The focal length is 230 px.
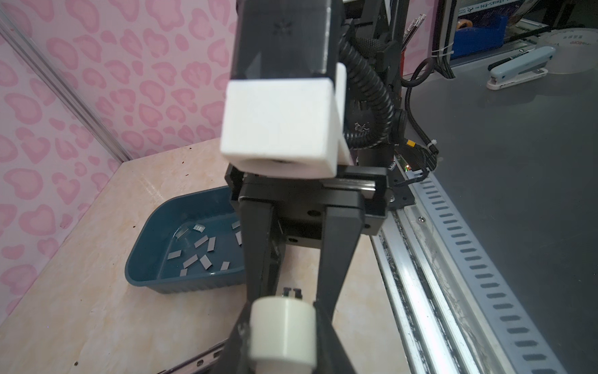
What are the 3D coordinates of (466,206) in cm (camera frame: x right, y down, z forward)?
(24.9, 2.8, 36.2)

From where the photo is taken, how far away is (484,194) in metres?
0.37

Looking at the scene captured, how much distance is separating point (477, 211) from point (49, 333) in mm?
726

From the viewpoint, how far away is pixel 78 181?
60.6cm

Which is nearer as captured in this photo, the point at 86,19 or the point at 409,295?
the point at 409,295

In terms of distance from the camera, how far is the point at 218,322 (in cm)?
32.3

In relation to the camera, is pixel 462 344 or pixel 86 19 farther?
pixel 86 19

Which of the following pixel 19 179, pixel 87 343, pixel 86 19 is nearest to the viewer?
pixel 87 343

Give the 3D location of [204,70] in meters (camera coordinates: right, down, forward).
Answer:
(-0.270, -0.307, 0.621)

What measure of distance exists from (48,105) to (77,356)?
2.010ft

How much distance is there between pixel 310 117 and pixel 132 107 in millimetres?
827

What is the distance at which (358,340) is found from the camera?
279mm

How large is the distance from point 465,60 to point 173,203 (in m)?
0.79

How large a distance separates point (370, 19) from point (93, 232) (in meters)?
0.69

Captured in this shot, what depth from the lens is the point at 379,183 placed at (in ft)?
0.43

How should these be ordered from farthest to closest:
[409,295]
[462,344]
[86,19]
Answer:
1. [86,19]
2. [409,295]
3. [462,344]

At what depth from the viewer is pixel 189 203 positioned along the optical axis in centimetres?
43.3

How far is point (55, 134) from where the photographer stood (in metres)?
0.57

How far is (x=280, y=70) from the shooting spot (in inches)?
2.36

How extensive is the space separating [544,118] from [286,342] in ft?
1.96

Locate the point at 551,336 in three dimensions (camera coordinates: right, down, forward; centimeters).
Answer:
(25.1, 14.0, 25.0)

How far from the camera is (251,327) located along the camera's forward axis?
76mm

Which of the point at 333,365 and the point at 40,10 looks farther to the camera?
the point at 40,10
